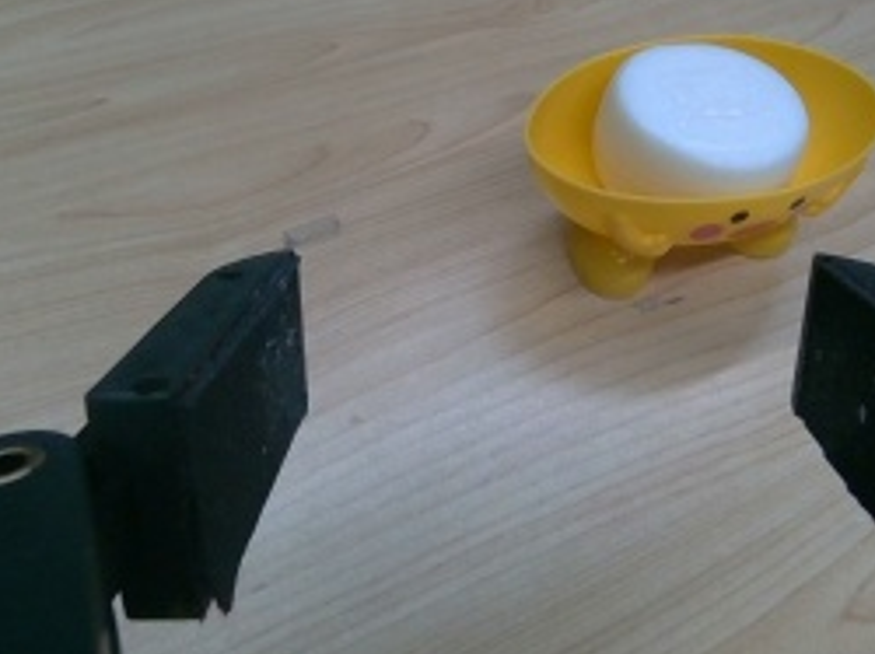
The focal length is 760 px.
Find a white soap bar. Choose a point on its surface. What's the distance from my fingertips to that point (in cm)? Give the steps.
Where the fingertips would meet: pixel (548, 302), depth ≈ 11.2 cm
White soap bar: pixel (705, 120), depth ≈ 23.0 cm
Ahead = object depth - fingertip depth = 23.0 - 11.2 = 11.8 cm
Right of the fingertips ≈ 5.9 cm
Down from the fingertips ≈ -4.8 cm
Straight-line distance = sqrt(ahead^2 + right^2 + down^2) = sqrt(11.8^2 + 5.9^2 + (-4.8)^2) = 14.0 cm
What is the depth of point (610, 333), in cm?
25.6
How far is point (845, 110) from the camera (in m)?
0.261
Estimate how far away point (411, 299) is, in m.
0.258
